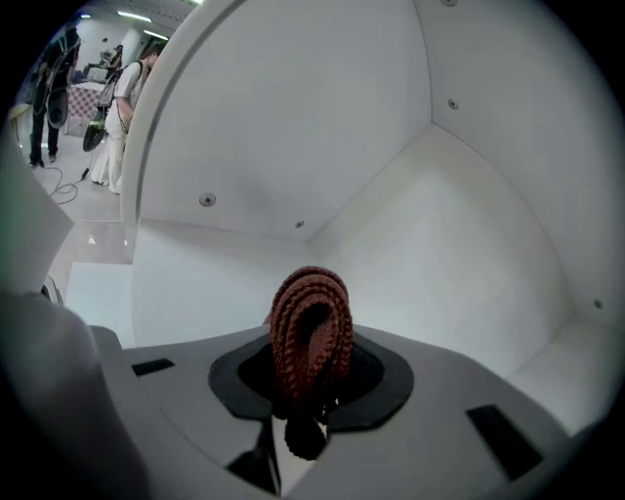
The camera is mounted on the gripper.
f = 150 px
I'd like the distance from the camera to the spot at column 298, row 250.
[a] 9 in
[b] 17 in
Answer: [a] 9 in
From this vantage point, how far off is the spot at column 231, row 297?
[a] 2 in
[b] 5 in
Answer: [b] 5 in
Taking depth into account, what's the distance between the spot at column 230, row 271 and the spot at column 298, row 250?
[a] 3 in
[b] 5 in
Answer: [b] 5 in
Say the depth of the spot at column 326, row 143.
[a] 5 in
[b] 3 in
Answer: [a] 5 in
am i right that the spot at column 395, row 200 is further from camera than the spot at column 235, row 165
[a] Yes
[b] No
Answer: [a] Yes
I want to know how far the spot at column 354, row 183 is from the camera.
[a] 8 in
[b] 4 in
Answer: [a] 8 in
Estimate how far from the lens the spot at column 230, row 271 is.
[a] 9 in
[b] 5 in
Answer: [b] 5 in
